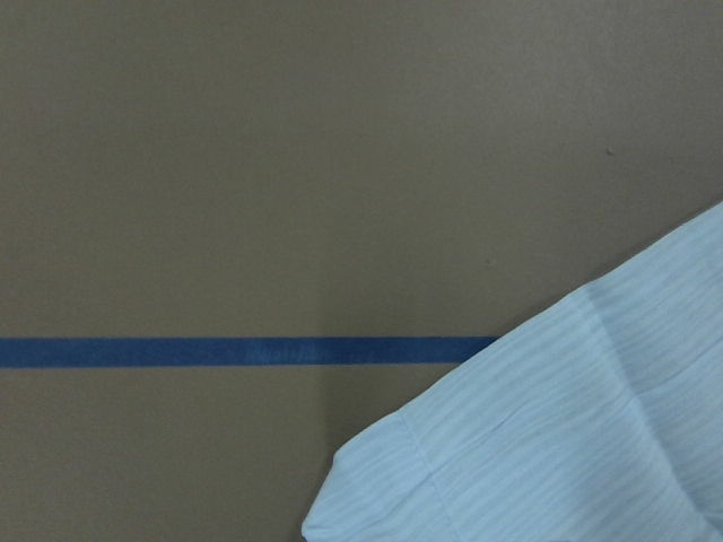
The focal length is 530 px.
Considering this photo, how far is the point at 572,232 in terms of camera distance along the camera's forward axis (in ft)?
0.685

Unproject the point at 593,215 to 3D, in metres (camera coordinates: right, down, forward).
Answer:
(0.093, -0.024, 0.211)

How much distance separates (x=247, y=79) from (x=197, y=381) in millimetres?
109

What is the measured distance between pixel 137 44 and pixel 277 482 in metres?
0.162

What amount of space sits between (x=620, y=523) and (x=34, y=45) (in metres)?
0.275

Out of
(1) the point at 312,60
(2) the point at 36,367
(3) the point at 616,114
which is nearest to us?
(2) the point at 36,367

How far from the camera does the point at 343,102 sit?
19.7 centimetres

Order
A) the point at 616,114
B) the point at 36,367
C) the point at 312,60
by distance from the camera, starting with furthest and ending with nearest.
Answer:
the point at 616,114 > the point at 312,60 > the point at 36,367

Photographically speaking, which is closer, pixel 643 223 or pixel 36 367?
pixel 36 367

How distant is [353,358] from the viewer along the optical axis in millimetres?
191

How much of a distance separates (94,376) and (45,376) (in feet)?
0.050

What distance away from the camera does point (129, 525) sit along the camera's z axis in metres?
0.174

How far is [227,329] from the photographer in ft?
0.604

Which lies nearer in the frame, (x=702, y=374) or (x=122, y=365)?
(x=122, y=365)

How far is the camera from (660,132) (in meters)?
0.219

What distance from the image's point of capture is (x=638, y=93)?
218mm

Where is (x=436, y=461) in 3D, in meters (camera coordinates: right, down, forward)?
(0.027, 0.068, 0.190)

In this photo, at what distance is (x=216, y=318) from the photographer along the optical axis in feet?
0.602

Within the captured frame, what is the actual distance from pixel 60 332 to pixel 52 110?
0.076 m

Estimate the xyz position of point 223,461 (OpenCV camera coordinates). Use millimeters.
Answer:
(-48, 64, 181)

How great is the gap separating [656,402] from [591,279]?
0.180 ft

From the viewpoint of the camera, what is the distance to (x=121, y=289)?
179mm

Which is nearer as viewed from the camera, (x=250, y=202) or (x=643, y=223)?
(x=250, y=202)
